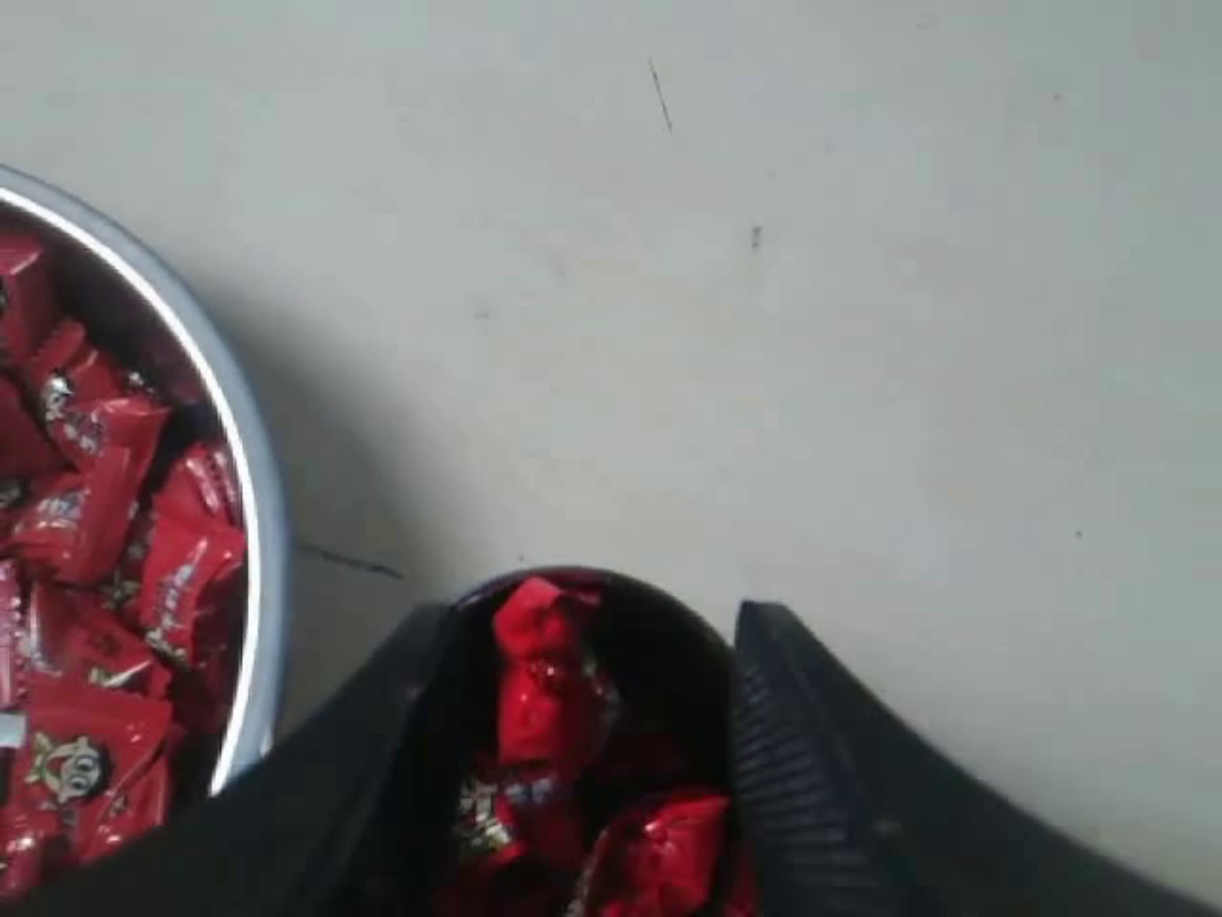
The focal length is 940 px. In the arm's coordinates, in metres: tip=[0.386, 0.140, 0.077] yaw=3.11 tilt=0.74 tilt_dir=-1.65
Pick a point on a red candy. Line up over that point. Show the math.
Red candy: pixel (31, 285)
Going straight down, the gripper lands at: (592, 688)
Error right in the image ≈ -0.128 m
Error up in the image ≈ 0.092 m
Image right, in the arm's axes = (cos(yaw), sin(yaw)) = (cos(3.11), sin(3.11)) = (-1.000, 0.032)
Image up, in the arm's axes = (-sin(yaw), cos(yaw)) = (-0.032, -1.000)
Move = error right × image right + error up × image up = -0.128 × (-1.000, 0.032) + 0.092 × (-0.032, -1.000) = (0.125, -0.096) m
Goal = tip + move = (0.386, 0.140) + (0.125, -0.096) = (0.511, 0.044) m
Length of the move = √(0.125² + (-0.096)²) = 0.158 m
Lined up before moving (within 0.02 m)? 0.158 ≥ 0.02, so no
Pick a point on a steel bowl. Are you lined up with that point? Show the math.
Steel bowl: pixel (117, 287)
Going straight down, the gripper lands at: (592, 688)
Error right in the image ≈ -0.106 m
Error up in the image ≈ 0.090 m
Image right, in the arm's axes = (cos(yaw), sin(yaw)) = (cos(3.11), sin(3.11)) = (-1.000, 0.032)
Image up, in the arm's axes = (-sin(yaw), cos(yaw)) = (-0.032, -1.000)
Move = error right × image right + error up × image up = -0.106 × (-1.000, 0.032) + 0.090 × (-0.032, -1.000) = (0.103, -0.093) m
Goal = tip + move = (0.386, 0.140) + (0.103, -0.093) = (0.489, 0.047) m
Length of the move = √(0.103² + (-0.093)²) = 0.139 m
Lined up (within 0.02 m)? 0.139 ≥ 0.02, so no
